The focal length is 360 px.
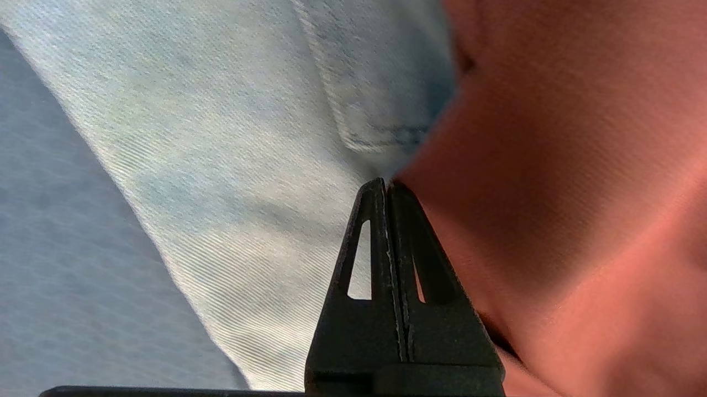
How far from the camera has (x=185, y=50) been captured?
109mm

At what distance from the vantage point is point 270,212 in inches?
5.54

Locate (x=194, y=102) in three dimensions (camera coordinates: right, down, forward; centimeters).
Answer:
(-5.2, -3.3, 11.7)

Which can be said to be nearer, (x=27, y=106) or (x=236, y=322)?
(x=27, y=106)

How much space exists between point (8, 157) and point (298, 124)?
9.8cm

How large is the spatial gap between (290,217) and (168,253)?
1.94 inches

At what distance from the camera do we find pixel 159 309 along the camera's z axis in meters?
0.16

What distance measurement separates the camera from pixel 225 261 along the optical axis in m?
0.15

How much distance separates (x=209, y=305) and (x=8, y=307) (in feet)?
0.26

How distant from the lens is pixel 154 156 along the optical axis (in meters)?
0.12

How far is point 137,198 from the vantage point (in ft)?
0.42

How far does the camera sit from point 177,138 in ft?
0.40

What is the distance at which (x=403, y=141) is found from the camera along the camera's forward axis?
14.1 cm

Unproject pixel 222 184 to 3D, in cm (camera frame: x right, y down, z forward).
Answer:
(-4.8, -0.7, 13.2)

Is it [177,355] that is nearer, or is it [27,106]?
[27,106]

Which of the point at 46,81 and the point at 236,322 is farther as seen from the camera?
the point at 236,322

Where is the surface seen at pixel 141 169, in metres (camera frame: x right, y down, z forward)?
(-0.073, -0.012, 0.123)

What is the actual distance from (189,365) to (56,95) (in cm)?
13.4

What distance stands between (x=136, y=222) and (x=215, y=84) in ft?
0.21

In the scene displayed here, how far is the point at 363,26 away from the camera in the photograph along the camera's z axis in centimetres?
11.5

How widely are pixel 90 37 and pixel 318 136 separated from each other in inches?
2.88
